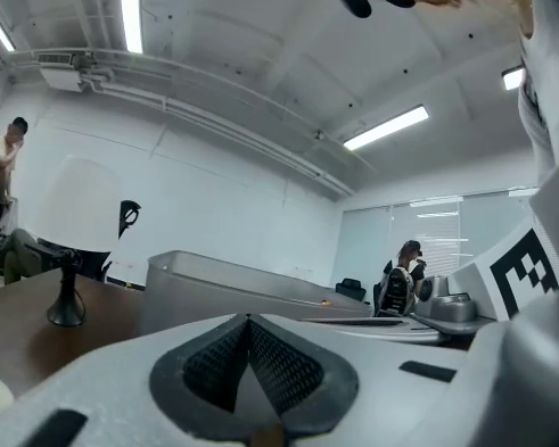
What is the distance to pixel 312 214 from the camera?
3625 millimetres

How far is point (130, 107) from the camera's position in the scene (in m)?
1.915

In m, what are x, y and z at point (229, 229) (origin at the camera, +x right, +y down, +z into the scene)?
(-0.814, 0.091, 2.715)

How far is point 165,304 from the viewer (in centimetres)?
13.8

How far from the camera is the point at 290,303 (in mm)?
183

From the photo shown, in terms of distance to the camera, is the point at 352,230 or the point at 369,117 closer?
the point at 369,117

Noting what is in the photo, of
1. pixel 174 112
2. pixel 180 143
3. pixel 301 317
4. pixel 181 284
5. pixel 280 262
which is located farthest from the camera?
pixel 280 262

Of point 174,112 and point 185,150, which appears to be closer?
point 174,112

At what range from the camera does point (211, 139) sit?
267.0 centimetres

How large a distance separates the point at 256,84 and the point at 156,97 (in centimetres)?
166.6

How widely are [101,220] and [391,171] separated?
3.805 meters

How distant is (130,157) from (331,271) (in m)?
4.254

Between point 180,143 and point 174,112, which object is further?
point 180,143

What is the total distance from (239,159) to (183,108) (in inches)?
49.47

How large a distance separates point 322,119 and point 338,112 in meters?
0.364

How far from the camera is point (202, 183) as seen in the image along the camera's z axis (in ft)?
8.300

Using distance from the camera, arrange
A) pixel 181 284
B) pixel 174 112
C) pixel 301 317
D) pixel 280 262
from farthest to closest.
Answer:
1. pixel 280 262
2. pixel 174 112
3. pixel 301 317
4. pixel 181 284

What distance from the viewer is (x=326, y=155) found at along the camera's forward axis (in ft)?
12.022

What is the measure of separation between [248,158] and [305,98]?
1492mm

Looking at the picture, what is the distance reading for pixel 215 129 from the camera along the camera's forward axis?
2349 mm

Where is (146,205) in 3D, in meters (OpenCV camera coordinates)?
(-1.934, -0.295, 2.046)

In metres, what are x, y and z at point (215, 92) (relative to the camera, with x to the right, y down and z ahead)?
(-1.004, -2.310, 2.448)

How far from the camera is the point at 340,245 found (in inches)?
138.96
